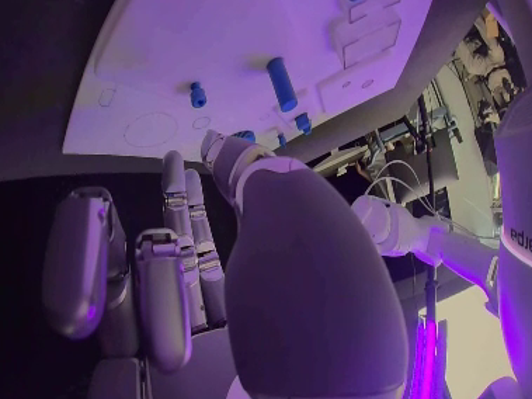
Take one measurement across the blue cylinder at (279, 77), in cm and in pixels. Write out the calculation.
Real size: about 4.2 cm
Opposite edges: (274, 59), (290, 110)
Apparent size = sqrt((290 - 274)^2 + (110 - 59)^2) = 53 px
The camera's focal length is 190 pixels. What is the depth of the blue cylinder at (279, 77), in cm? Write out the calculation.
Distance from the camera = focal length * real size / apparent size = 190 * 4.2 / 53 = 15.1 cm
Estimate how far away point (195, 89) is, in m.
0.149
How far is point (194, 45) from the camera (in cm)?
12.0
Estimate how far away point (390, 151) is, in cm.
115.3
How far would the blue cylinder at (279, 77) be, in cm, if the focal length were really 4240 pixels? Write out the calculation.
Distance from the camera = focal length * real size / apparent size = 4240 * 4.2 / 53 = 336.0 cm
